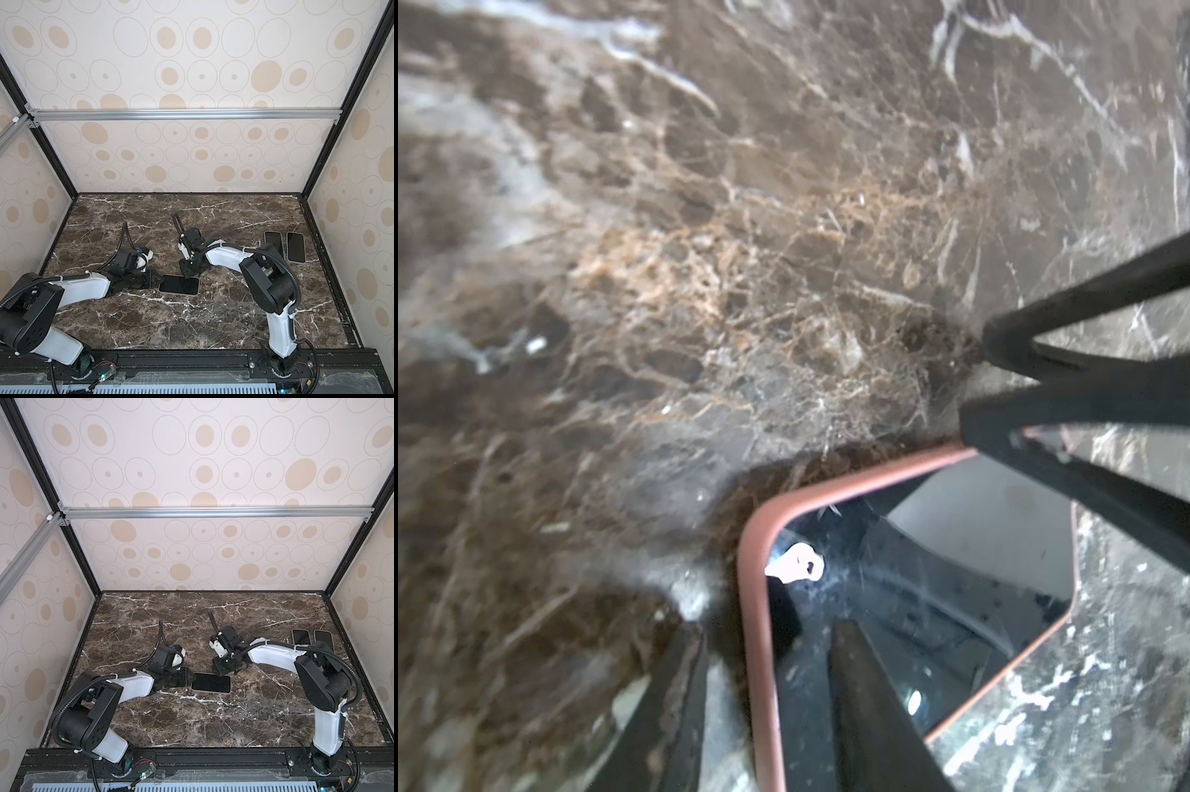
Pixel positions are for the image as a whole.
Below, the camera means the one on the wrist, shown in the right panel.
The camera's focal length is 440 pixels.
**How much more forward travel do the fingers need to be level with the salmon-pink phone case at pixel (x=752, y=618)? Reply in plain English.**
6 millimeters along the approach axis.

